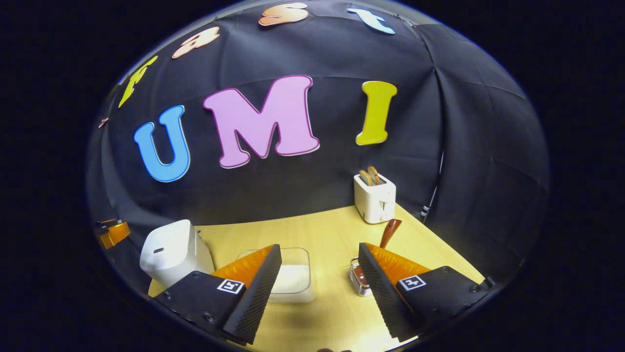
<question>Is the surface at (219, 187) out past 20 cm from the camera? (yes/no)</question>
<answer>yes</answer>
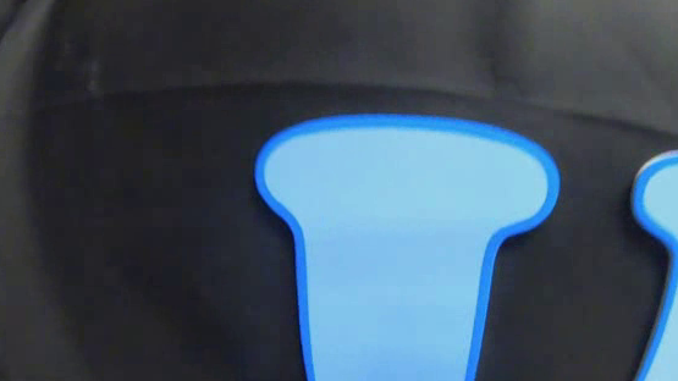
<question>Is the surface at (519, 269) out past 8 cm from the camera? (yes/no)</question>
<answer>yes</answer>
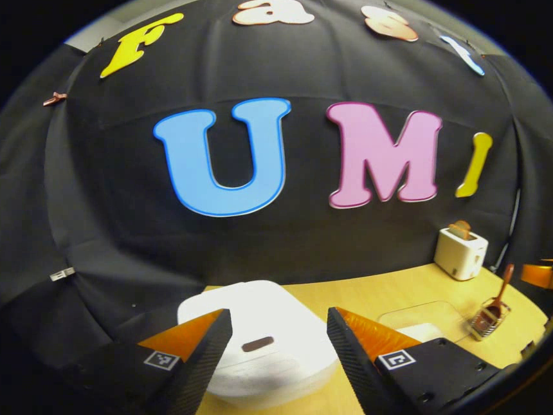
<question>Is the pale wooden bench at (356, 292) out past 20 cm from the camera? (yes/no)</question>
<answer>yes</answer>
